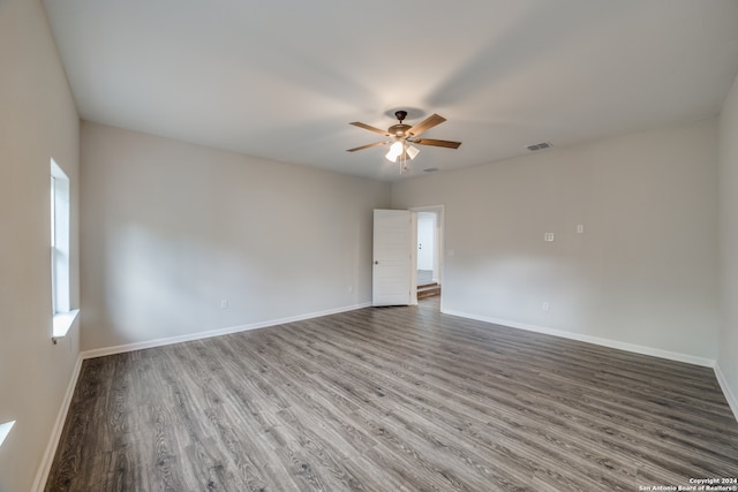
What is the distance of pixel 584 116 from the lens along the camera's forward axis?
131 inches

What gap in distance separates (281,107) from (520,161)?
3.77m

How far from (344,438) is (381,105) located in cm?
295

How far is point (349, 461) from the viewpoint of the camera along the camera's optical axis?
197cm

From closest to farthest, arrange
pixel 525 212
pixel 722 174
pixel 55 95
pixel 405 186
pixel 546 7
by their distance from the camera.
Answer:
1. pixel 546 7
2. pixel 55 95
3. pixel 722 174
4. pixel 525 212
5. pixel 405 186

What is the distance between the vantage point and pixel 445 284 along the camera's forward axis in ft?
19.5

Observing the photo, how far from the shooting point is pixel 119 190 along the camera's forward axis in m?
3.76

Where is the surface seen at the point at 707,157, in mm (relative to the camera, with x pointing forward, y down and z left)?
(3391, -986, -3758)

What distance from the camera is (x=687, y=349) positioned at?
3543 millimetres

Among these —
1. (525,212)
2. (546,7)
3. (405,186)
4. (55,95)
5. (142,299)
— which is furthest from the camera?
(405,186)

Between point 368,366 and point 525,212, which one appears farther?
point 525,212

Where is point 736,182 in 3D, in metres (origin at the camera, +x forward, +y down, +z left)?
(2.60, -0.54, -3.12)

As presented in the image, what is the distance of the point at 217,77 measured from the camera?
2.60 meters

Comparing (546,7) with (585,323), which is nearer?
(546,7)

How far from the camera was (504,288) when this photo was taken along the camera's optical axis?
513 centimetres

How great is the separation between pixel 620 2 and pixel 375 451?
10.3 ft

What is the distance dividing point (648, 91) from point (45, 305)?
506cm

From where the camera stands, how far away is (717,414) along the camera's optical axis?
249 cm

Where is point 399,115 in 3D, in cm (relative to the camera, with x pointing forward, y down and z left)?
(319, -136, -32)

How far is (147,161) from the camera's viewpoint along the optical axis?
155 inches

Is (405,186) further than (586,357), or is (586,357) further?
(405,186)

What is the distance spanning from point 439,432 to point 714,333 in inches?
139

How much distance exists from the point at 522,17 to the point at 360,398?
10.1ft
